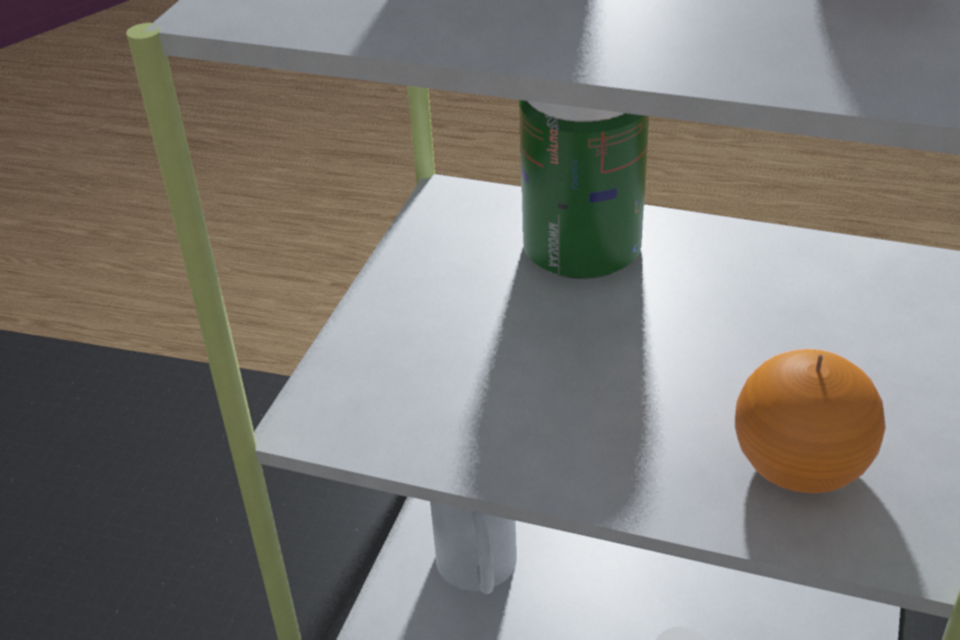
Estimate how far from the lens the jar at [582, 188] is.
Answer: 30.2 inches
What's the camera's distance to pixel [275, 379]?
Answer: 46.2 inches
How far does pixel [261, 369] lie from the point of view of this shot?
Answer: 88.7 inches
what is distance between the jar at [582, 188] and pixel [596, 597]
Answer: 13.8 inches
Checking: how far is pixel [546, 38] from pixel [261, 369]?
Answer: 71.0 inches
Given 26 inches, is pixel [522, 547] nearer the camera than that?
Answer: No
